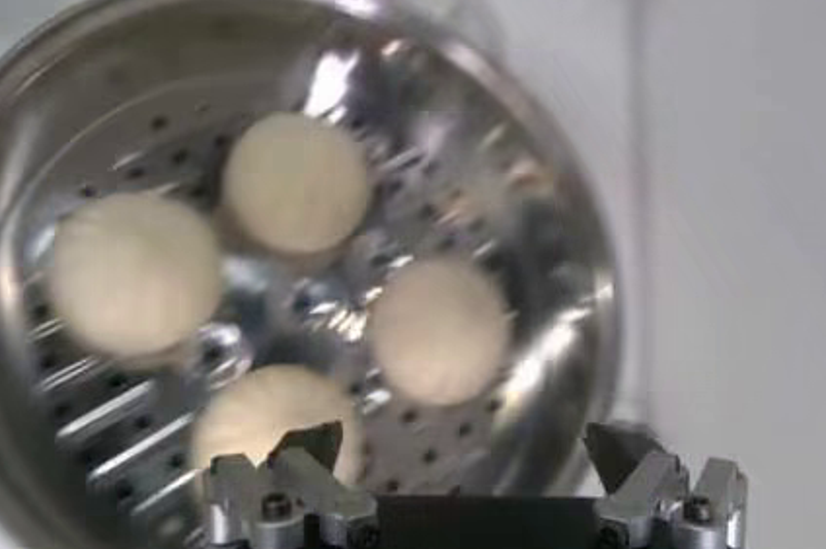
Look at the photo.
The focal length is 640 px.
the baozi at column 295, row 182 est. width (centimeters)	7.3
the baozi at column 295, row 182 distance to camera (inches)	12.4
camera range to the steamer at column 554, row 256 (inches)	14.0
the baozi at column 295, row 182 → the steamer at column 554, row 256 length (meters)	0.146
